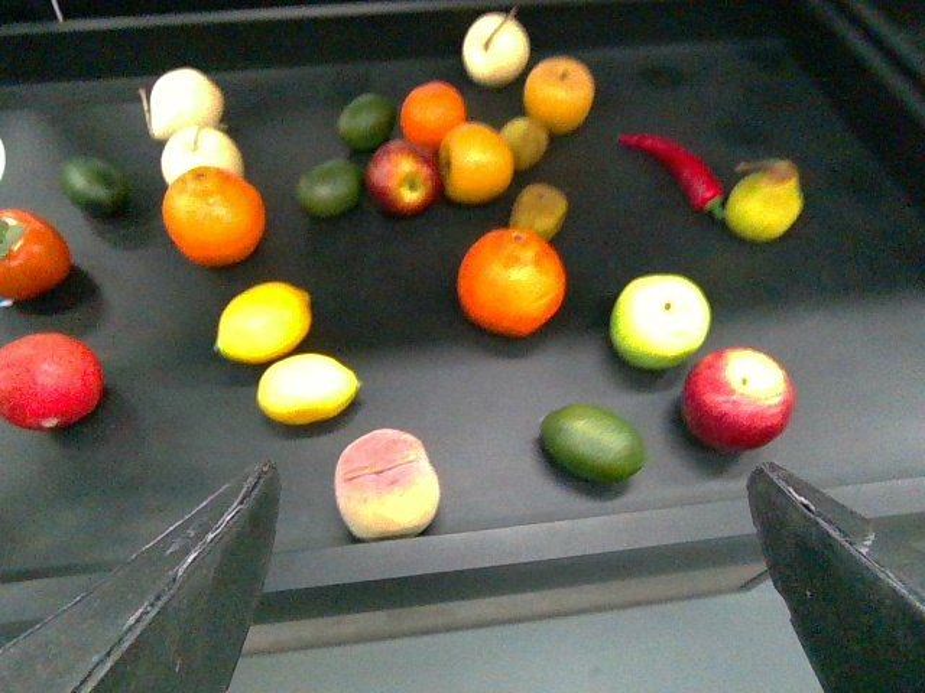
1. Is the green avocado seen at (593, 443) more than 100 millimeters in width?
nope
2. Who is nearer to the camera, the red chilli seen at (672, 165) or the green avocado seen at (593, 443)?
the green avocado
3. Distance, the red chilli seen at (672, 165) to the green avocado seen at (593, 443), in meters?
roughly 0.387 meters
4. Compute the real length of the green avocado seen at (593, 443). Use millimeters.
roughly 80 millimeters
